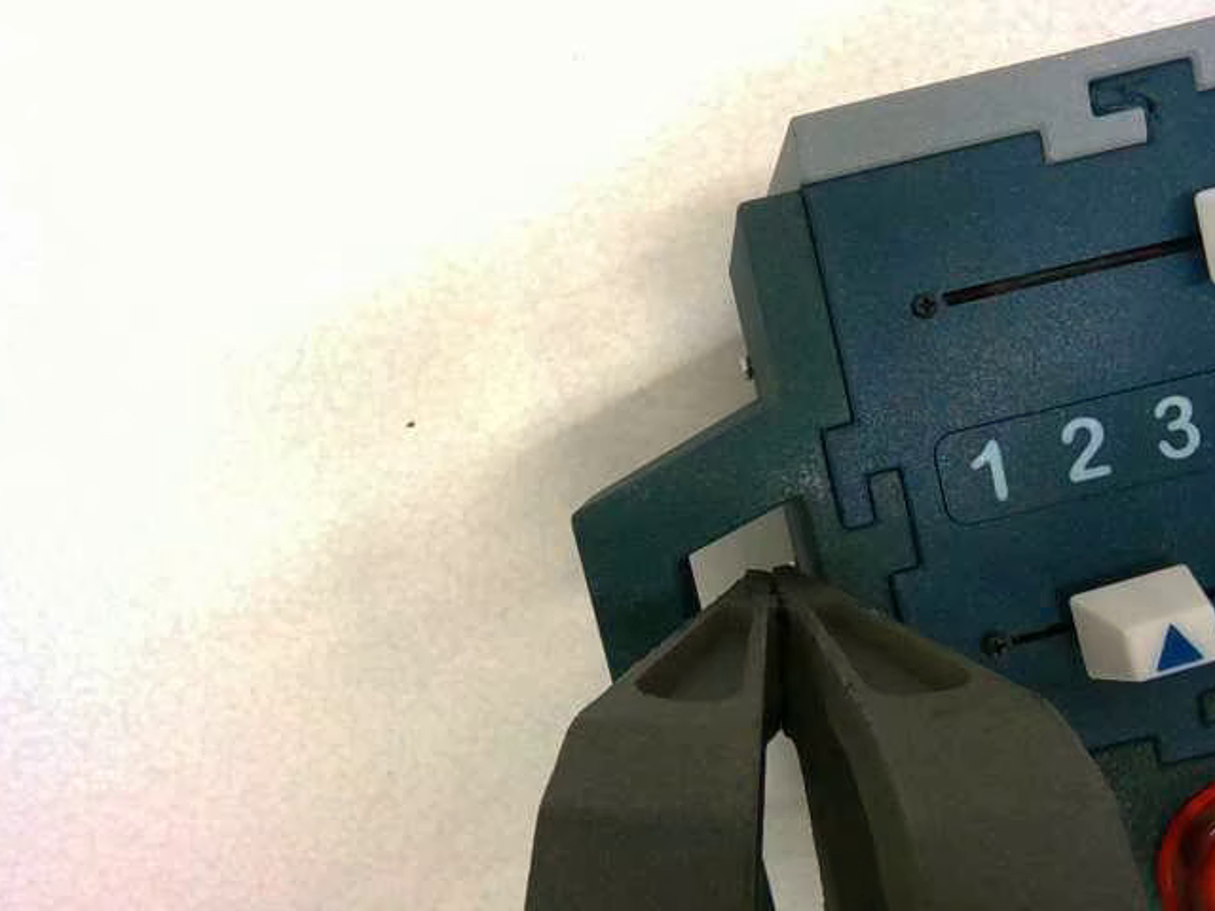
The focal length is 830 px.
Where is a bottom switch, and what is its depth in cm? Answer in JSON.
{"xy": [1143, 617], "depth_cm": 12.7}
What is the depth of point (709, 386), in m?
0.197
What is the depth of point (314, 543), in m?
0.202
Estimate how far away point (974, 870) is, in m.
0.069
